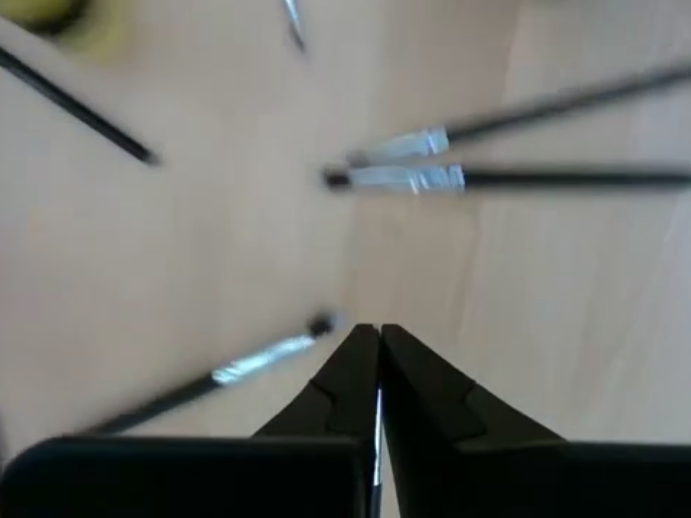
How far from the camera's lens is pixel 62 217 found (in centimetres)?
18.9

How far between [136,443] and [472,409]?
4.7 cm

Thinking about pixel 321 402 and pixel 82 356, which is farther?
pixel 82 356

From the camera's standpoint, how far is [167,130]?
0.19 metres

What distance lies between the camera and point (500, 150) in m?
0.18

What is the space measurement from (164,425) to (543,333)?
15.7 cm

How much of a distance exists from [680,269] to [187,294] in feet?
0.63

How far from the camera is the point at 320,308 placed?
18.5cm

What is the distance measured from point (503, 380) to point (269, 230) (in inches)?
4.29

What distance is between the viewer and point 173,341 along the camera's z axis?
189mm

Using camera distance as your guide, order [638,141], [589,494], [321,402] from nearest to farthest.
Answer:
[589,494] → [321,402] → [638,141]

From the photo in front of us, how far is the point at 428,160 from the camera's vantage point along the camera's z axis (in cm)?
18.1

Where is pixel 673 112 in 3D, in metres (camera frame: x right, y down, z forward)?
(0.122, -0.055, 0.177)

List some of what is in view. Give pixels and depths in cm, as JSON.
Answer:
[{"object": "paintbrush", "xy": [200, 382], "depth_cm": 18.6}]

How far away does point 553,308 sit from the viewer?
18.1cm

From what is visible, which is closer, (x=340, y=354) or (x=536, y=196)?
(x=340, y=354)

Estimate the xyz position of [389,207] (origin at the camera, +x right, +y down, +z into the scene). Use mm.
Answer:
(17, -20, 183)

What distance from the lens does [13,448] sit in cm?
19.4
